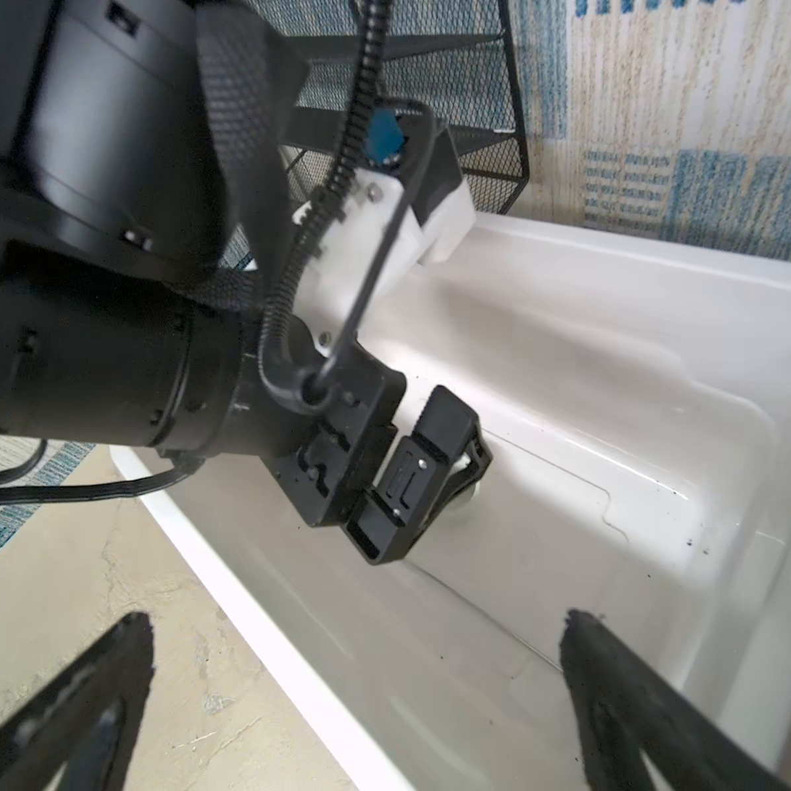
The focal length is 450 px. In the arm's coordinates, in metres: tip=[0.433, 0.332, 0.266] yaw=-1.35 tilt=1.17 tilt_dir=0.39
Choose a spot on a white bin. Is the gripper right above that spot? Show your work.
White bin: at (687, 388)
Going straight down, the gripper lands at: (498, 721)
Gap right in the image ≈ 0.130 m
Gap up in the image ≈ 0.117 m
Image right, in the arm's axes = (cos(yaw), sin(yaw)) = (cos(-1.35), sin(-1.35)) = (0.219, -0.976)
Image up, in the arm's axes = (-sin(yaw), cos(yaw)) = (0.976, 0.219)
Move = gap right × image right + gap up × image up = 0.130 × (0.219, -0.976) + 0.117 × (0.976, 0.219) = (0.143, -0.101) m
Goal = tip + move = (0.433, 0.332) + (0.143, -0.101) = (0.576, 0.231) m
Length of the move = √(0.143² + (-0.101)²) = 0.175 m
Lined up (within 0.02 m)? 0.175 ≥ 0.02, so no
